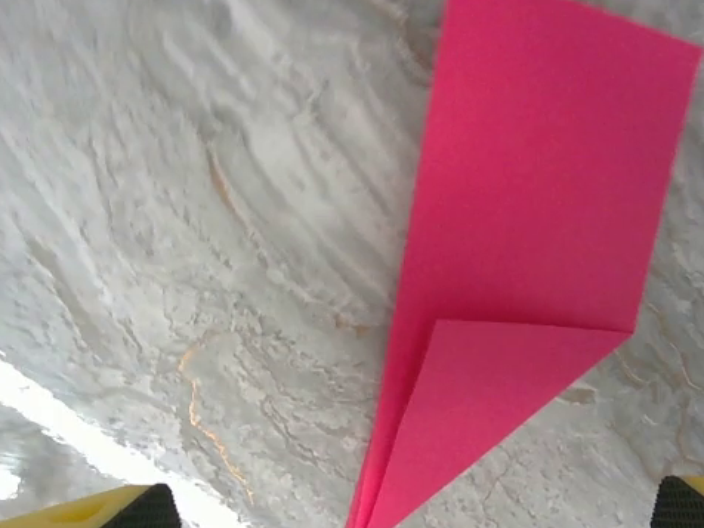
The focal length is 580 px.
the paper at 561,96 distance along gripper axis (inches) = 5.4
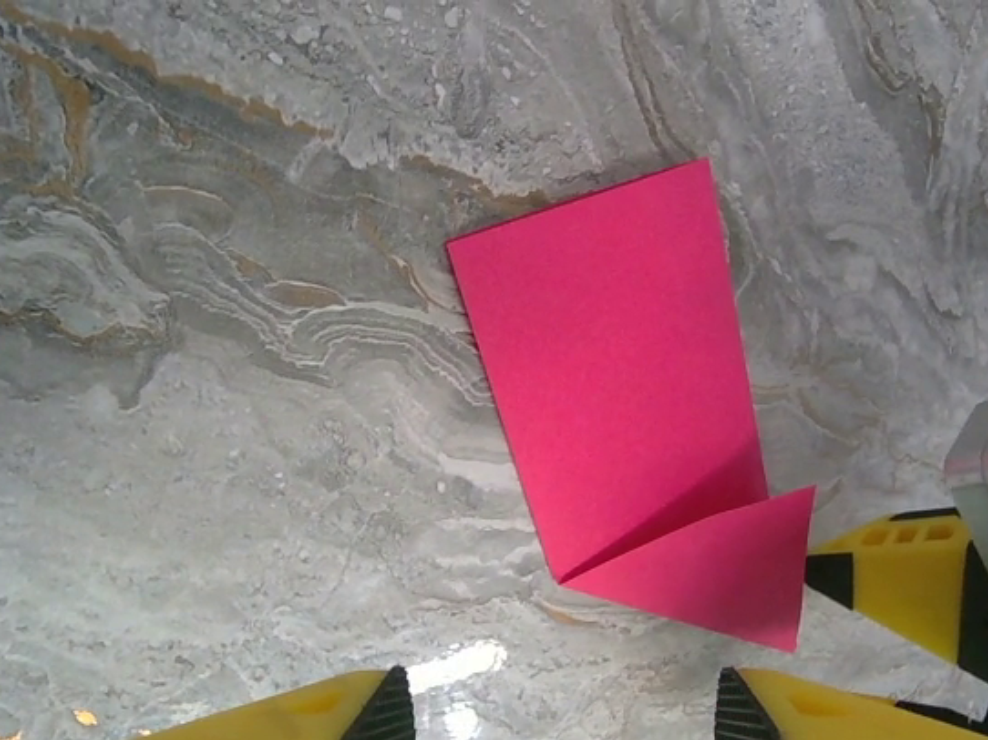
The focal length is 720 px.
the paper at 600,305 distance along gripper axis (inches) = 5.3
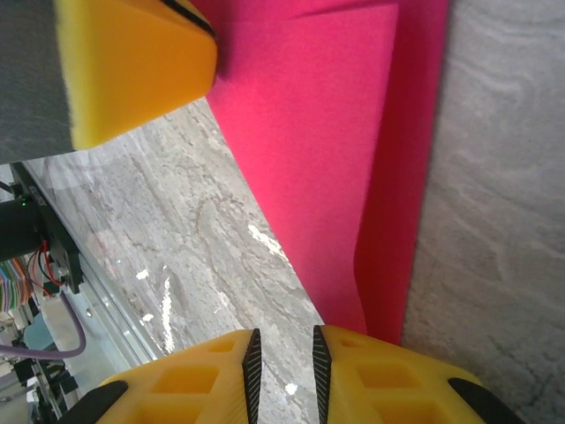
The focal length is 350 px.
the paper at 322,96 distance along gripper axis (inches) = 0.5
